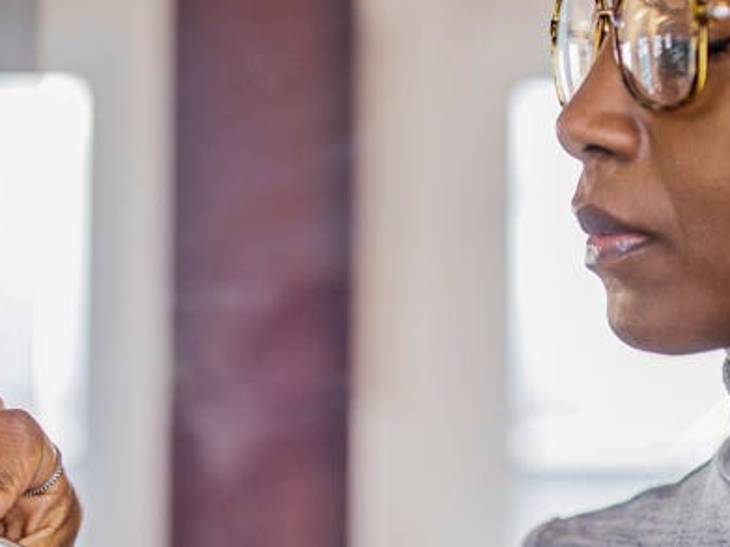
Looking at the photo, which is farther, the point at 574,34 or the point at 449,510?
the point at 449,510

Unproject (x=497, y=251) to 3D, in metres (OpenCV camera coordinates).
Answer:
(0.14, -0.02, 1.69)

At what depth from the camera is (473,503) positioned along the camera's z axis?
1.67 meters

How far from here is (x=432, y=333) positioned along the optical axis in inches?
65.6

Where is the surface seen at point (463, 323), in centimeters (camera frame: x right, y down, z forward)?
(10, 5, 168)

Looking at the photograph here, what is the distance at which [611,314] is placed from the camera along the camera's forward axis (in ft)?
2.67

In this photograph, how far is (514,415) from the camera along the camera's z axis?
5.51 ft

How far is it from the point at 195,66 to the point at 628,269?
2.87ft

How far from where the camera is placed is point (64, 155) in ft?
5.52

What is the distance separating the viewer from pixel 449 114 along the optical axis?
1.69m

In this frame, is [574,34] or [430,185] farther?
[430,185]

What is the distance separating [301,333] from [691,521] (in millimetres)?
778

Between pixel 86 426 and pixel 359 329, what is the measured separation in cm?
30

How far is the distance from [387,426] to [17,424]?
0.92 m

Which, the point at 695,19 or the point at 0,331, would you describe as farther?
the point at 0,331

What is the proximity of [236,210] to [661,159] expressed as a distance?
0.85m

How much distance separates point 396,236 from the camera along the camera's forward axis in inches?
65.5

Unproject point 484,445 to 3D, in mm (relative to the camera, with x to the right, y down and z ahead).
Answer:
(123, 178, 1676)

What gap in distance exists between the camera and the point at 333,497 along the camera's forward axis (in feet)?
5.24

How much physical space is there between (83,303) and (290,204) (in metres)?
0.24

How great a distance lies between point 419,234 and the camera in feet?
5.47
